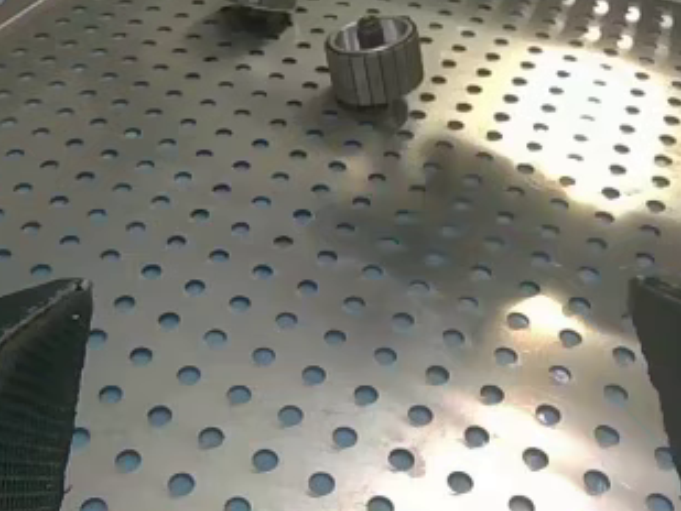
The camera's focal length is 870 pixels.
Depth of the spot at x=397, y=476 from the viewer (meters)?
0.211
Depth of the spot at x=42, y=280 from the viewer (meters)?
0.247
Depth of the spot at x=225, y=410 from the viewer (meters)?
0.220
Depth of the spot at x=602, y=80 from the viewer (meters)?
0.359
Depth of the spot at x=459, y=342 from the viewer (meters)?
0.246
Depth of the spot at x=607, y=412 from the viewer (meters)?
0.231
